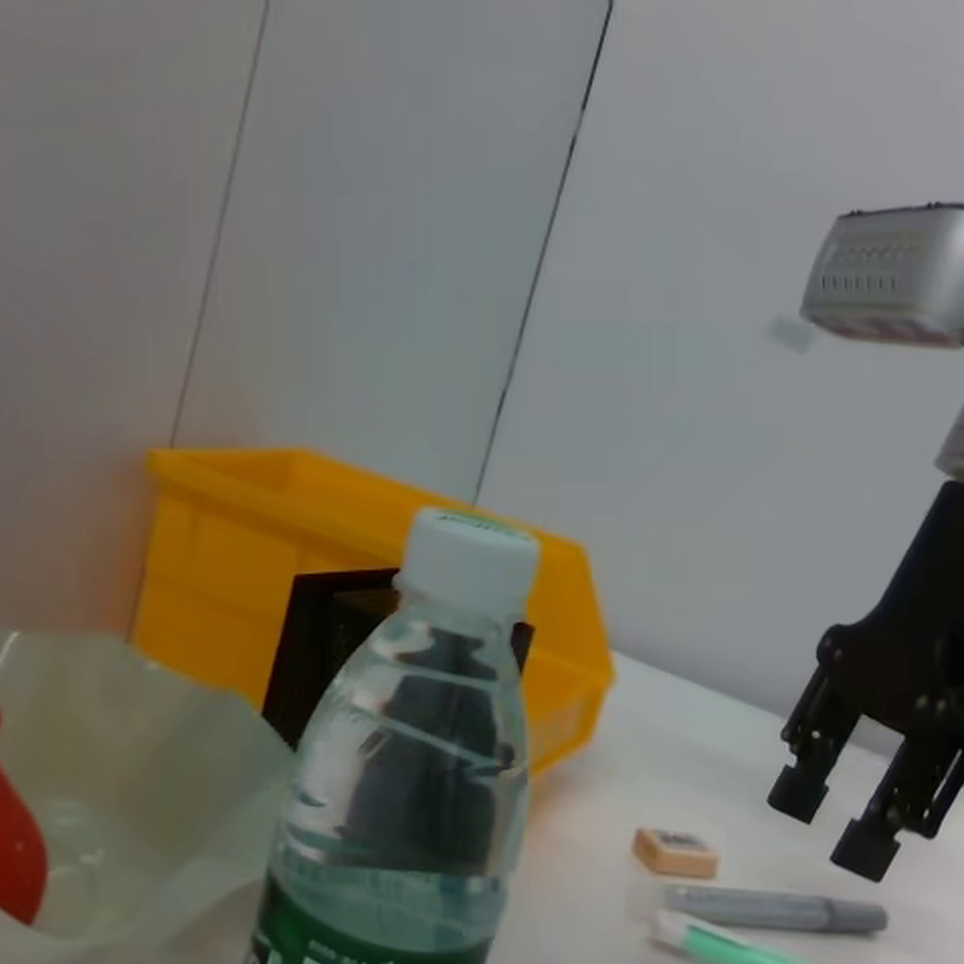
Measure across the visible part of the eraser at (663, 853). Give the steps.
Real span ≈ 3.9 cm
Endpoints: (631, 848), (719, 862)
Apparent span = √((719 − 631)² + (862 − 848)²) = 89 px
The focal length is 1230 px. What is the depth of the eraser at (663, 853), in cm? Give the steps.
Distance from the camera = focal length × real span ÷ apparent span = 1230 × 3.9 ÷ 89 = 53.9 cm
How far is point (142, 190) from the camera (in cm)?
57.2
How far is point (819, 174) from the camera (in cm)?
88.0
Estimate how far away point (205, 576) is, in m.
0.595
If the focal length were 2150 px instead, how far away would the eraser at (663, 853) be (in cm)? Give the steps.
Distance from the camera = focal length × real span ÷ apparent span = 2150 × 3.9 ÷ 89 = 94.2 cm
